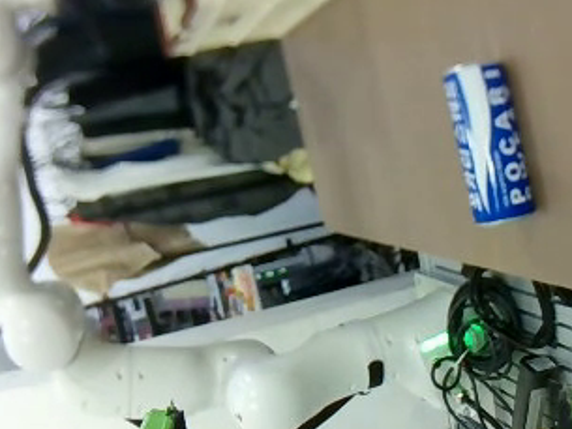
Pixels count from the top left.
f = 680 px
### Is the spot at pixel column 173, row 364 less than 620 mm away from where the picture was taken?
(A) Yes
(B) No
B

### Work out how far the spot at pixel column 173, row 364 is from the spot at pixel column 240, row 150.
(A) 994 mm
(B) 1662 mm
(C) 4644 mm
(D) 2778 mm
A

### When you look at this photo, can you tell me which of the two, the spot at pixel column 439, row 379 or the blue can at column 490, row 139, is positioned farther away from the camera that took it?
(A) the blue can at column 490, row 139
(B) the spot at pixel column 439, row 379
B

### Length of the straight line joining the spot at pixel column 419, row 109 and the blue can at column 490, row 139?
(A) 204 mm
(B) 420 mm
(C) 99 mm
A

### For this photo, is the spot at pixel column 237, row 293 or the spot at pixel column 240, row 150 closer to the camera?
(A) the spot at pixel column 240, row 150
(B) the spot at pixel column 237, row 293
A

### From where the camera sits, does the spot at pixel column 419, row 109 lie nearer than the spot at pixel column 316, row 88?
(A) Yes
(B) No
A

### How far from the camera would you say the spot at pixel column 66, row 355 is?
(A) 888 mm
(B) 1263 mm
A

